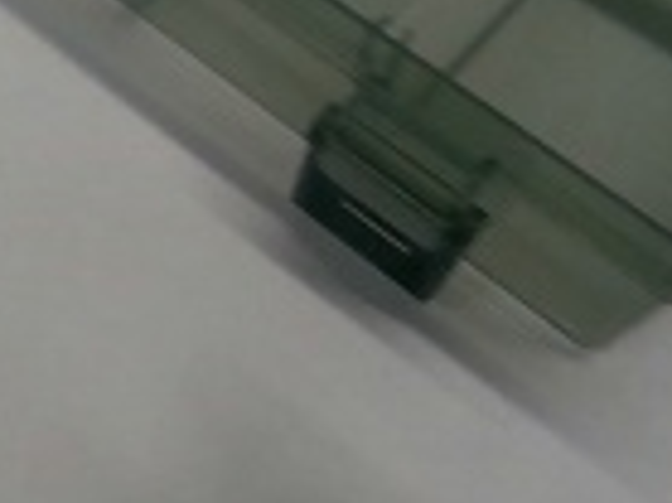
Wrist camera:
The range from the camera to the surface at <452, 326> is 17.1 centimetres.
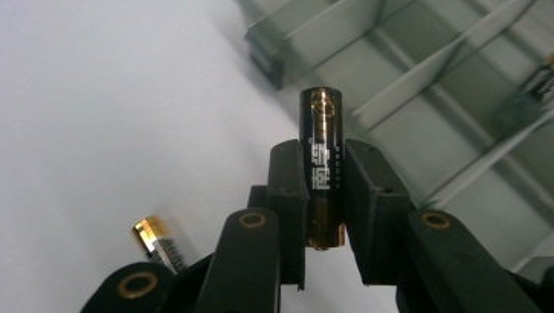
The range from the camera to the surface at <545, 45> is 18.0 centimetres.
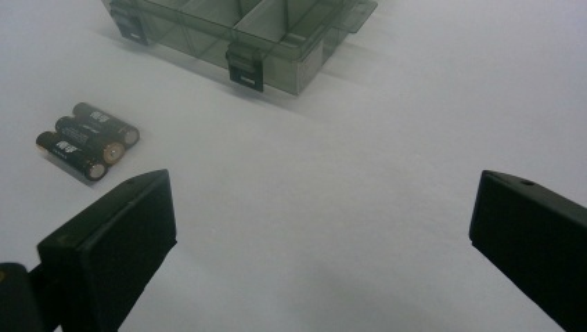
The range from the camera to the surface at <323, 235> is 16.0 centimetres.
